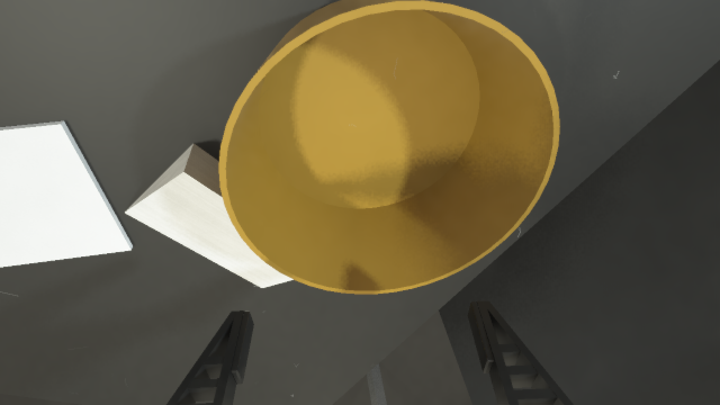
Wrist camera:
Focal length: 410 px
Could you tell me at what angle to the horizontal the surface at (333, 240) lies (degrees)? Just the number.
81
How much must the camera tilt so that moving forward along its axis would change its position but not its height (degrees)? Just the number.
51
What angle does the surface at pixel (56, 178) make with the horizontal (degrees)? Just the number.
0
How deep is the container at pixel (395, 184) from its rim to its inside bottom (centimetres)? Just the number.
4.7
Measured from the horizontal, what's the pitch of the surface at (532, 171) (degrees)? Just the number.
81
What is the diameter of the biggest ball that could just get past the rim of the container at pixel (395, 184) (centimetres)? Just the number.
11.2
